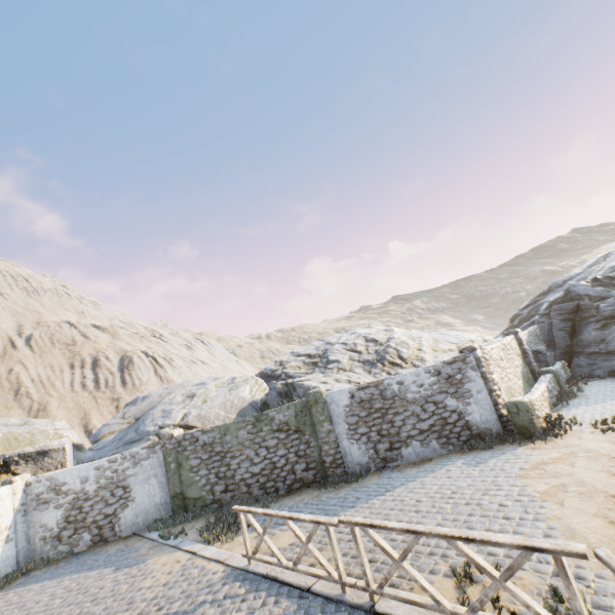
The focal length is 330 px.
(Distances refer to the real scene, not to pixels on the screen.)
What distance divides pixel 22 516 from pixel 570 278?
33927mm

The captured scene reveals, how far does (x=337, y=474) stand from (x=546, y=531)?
6.97 m

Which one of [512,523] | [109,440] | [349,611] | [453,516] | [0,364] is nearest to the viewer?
[349,611]

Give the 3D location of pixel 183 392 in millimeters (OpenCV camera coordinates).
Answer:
(-7193, 4960, 18931)

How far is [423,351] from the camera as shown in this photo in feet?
67.7

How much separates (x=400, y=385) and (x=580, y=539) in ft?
22.1

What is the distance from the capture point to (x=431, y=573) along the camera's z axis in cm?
571

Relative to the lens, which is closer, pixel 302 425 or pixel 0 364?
pixel 302 425

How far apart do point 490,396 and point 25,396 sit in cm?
4239

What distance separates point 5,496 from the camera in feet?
39.4

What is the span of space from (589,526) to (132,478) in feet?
46.4

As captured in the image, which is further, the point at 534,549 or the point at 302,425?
the point at 302,425

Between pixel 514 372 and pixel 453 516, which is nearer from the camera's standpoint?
pixel 453 516

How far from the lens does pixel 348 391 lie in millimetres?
12400

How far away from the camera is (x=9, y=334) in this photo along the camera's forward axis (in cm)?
4478

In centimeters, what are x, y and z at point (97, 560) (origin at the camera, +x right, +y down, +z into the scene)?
(-697, 837, 1087)

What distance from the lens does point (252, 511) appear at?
747 cm

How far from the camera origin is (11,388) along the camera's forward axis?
34.7 metres

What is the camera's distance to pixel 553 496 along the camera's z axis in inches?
276

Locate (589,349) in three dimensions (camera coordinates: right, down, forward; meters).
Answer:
(14.12, 2.14, 16.80)

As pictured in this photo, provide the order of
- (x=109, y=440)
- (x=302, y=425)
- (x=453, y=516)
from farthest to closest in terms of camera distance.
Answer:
(x=109, y=440) → (x=302, y=425) → (x=453, y=516)

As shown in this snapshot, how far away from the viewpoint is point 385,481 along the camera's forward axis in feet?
34.7

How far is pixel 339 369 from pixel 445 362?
825 cm
